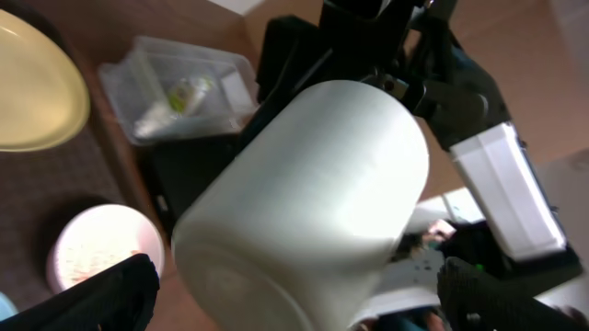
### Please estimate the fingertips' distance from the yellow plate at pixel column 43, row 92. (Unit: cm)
44.1 centimeters

